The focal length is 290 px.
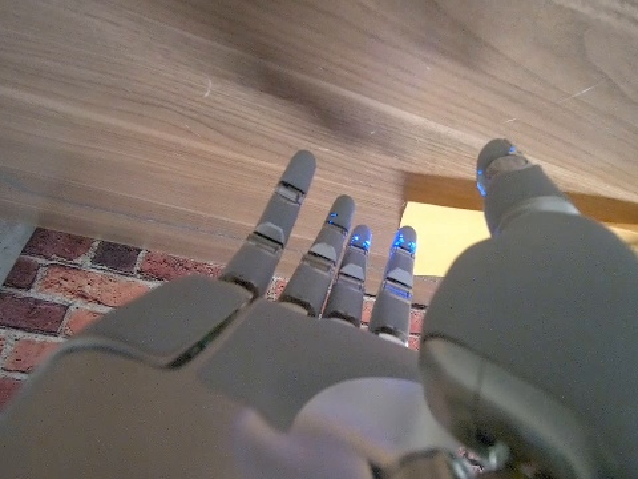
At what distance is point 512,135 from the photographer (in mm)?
175

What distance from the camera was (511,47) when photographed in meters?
0.129

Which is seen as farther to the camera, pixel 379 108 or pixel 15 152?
pixel 15 152

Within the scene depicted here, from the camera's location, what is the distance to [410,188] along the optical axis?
260mm

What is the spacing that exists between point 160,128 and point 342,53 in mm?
175

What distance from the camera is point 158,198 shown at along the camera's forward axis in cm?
42.3

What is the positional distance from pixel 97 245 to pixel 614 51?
0.887 m

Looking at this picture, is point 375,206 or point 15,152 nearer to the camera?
point 375,206

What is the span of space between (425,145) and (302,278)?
0.145 metres

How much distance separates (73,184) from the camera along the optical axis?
1.431 ft

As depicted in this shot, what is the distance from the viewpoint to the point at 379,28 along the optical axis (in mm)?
141

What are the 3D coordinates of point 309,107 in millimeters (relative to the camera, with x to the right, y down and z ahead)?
(-5, -80, 201)

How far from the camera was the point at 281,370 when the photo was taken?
0.060 metres

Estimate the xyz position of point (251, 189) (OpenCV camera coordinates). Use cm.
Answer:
(-6.9, -4.9, 33.6)

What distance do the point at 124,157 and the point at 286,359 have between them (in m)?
0.340

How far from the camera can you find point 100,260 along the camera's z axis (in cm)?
74.3

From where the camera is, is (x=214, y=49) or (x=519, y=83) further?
(x=214, y=49)

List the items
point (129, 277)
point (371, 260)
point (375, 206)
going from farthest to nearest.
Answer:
point (129, 277) → point (371, 260) → point (375, 206)

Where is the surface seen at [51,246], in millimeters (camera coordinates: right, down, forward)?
(-561, 17, 738)

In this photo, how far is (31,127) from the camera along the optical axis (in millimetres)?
314

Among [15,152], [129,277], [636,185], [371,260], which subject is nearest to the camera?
[636,185]

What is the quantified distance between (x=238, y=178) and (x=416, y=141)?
0.188 meters

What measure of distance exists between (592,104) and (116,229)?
70.9cm
